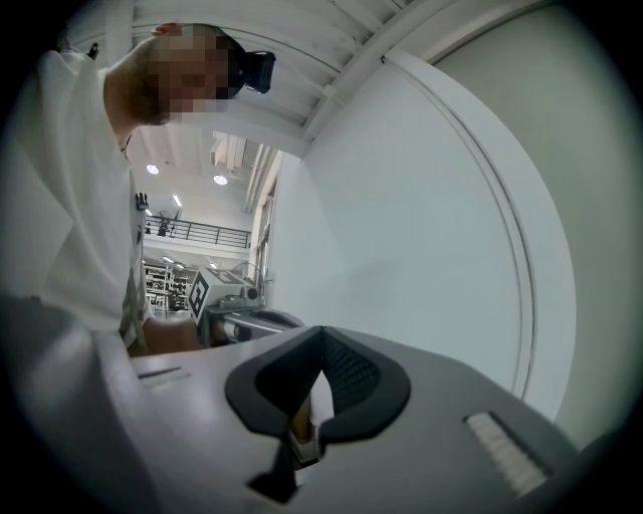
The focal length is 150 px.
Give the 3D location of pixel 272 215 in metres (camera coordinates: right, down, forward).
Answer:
(-0.728, -0.572, 2.152)

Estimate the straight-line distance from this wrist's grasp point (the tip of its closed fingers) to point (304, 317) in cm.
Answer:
88.4

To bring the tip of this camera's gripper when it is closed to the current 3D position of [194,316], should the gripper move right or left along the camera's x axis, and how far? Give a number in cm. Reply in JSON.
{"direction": "left", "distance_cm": 17.7}

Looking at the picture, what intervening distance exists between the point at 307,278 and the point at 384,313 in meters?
0.565

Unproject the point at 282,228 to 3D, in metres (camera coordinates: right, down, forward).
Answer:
(-0.422, -0.275, 1.596)

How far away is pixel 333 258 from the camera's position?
752mm

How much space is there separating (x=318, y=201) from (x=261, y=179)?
14.285 ft

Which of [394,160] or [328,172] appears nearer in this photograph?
[394,160]

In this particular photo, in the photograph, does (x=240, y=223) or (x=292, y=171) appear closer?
(x=292, y=171)

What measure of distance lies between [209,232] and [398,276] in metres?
6.104

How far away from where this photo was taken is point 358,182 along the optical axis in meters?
0.663

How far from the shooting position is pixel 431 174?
0.379 meters

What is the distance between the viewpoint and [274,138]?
1164 mm

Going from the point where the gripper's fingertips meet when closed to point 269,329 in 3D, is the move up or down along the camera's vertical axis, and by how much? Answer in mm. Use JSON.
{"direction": "down", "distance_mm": 26}

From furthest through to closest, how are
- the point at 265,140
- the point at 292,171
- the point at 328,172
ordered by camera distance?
the point at 292,171 > the point at 265,140 > the point at 328,172

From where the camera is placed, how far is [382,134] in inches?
21.78

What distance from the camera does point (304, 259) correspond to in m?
1.022

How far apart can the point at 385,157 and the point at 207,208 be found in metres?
6.246

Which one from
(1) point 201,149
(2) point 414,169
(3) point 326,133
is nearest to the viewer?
(2) point 414,169

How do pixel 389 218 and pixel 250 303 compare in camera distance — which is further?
pixel 389 218

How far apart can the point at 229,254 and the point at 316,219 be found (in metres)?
5.156

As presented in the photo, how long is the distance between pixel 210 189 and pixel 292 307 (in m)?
6.167

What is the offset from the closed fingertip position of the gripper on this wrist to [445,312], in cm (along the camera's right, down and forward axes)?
(32.5, 9.9, 20.5)

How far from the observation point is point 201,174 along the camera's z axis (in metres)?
4.557

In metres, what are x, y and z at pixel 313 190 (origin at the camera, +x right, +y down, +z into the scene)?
(-0.057, -0.463, 1.052)

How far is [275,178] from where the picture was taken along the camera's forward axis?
4.081m

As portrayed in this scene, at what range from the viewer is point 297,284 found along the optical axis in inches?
41.76
